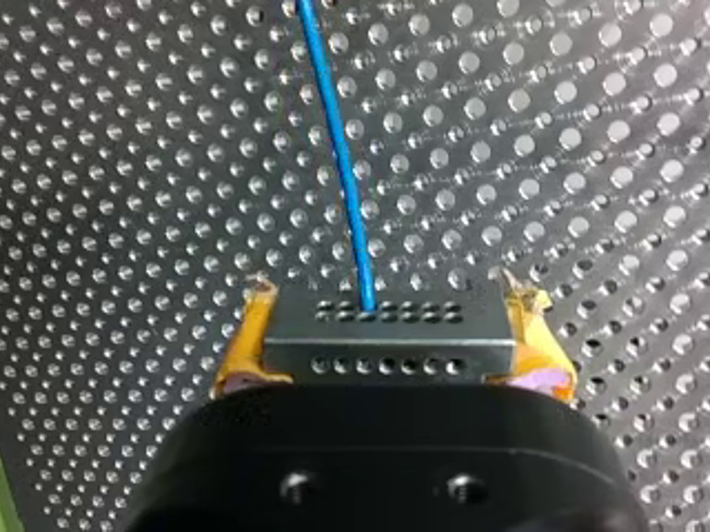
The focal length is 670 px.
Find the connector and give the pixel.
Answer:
(384, 338)

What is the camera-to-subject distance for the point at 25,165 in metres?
0.41

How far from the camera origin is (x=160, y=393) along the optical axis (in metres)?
0.43

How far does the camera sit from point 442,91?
31.3 centimetres

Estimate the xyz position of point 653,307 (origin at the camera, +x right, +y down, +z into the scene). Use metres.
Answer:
(0.147, 0.020, 0.321)

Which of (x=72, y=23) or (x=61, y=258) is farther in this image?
(x=61, y=258)

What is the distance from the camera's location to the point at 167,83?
36.8 cm

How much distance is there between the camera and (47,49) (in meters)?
0.39

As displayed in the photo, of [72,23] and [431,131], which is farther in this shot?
[72,23]

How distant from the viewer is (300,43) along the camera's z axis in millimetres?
332

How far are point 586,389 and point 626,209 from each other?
0.10 metres

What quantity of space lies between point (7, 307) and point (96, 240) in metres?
0.09

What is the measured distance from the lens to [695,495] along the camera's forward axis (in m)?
0.34

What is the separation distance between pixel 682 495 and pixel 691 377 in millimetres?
68

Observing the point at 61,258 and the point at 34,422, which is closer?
the point at 61,258

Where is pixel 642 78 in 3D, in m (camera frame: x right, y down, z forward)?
(0.127, -0.083, 0.293)

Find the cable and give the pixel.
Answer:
[347, 167]

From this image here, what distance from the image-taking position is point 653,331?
0.32 meters

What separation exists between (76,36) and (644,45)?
0.29 m
